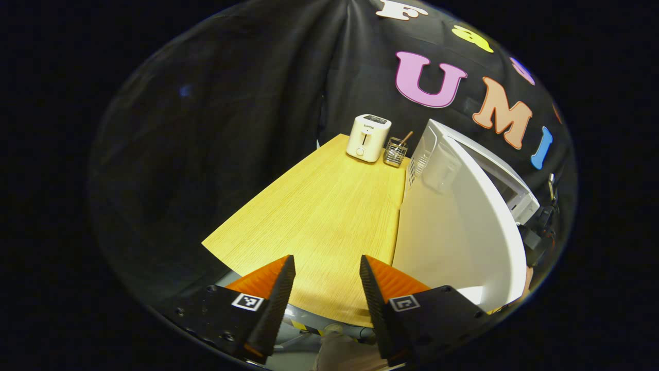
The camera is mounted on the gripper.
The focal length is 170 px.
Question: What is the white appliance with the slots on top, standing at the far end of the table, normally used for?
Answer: It is a toaster, normally used for browning slices of bread.

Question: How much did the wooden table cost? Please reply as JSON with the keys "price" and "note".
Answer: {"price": null, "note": "The photo can't show what the table cost."}

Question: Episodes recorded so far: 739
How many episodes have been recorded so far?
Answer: 739 episodes

Question: Tell me how far into the scene the white toaster at <368, 137> sits, measured from the camera. Use centimeters.
Answer: 54.7 centimeters

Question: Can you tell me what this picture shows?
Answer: A fisheye view past two dark gripper fingers shows a light wooden surface with a white toaster and a small wire container, in front of a black curtain with colourful letters on it.

